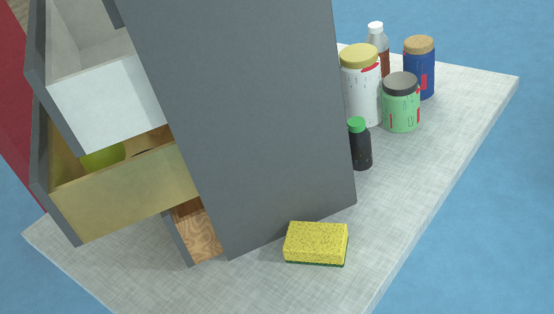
Quick check: how far is the bottle located at (359, 143) from the jar located at (361, 82)? Give it in cm.

approximately 12.3cm

Can you tell how far the sponge located at (316, 243) is from the camera? Give it in cm.

approximately 70.6cm

Is the separation between the bottle located at (359, 143) and the camera under 170cm? (Y/N)

Y

closest to cam between the jar located at (361, 82) and the spot at pixel (413, 241)?

the spot at pixel (413, 241)

Determine whether the spot at pixel (111, 170) or the spot at pixel (30, 263) is closer to the camera.

the spot at pixel (111, 170)

Is the spot at pixel (414, 153) at less than 50cm from the camera? (Y/N)

N

Based on this photo, what's the distance between the sponge located at (316, 243) and the spot at pixel (30, 263)? Give it in cm.

approximately 179.7cm

For the spot at pixel (26, 253) and the spot at pixel (41, 179), which is farther from the camera?

the spot at pixel (26, 253)

